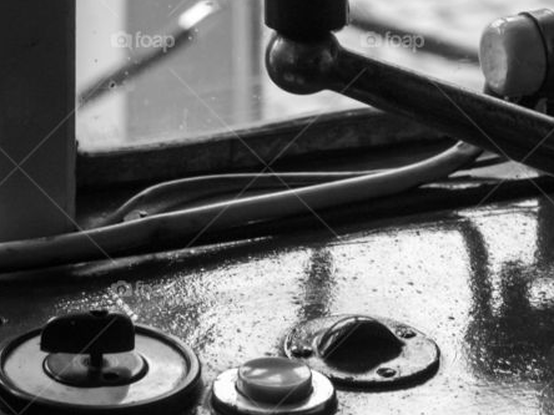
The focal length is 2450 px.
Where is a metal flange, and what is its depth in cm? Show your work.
Location: (364, 350)
Endpoints: (283, 340), (438, 360)
Size in pixels = √((438 - 283)² + (360 - 340)²) = 156 px
Physical size ≈ 7.7 cm
Distance = focal length · physical size / size in pixels = 2450 · 7.7 / 156 = 120.9 cm
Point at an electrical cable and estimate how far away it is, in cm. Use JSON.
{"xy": [152, 227], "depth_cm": 132.1}
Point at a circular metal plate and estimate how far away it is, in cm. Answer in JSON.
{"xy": [96, 403], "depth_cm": 114.3}
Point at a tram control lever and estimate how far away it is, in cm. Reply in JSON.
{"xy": [527, 136], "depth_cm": 118.3}
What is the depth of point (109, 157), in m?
1.422
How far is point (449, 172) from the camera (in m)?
1.401
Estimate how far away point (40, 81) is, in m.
1.304
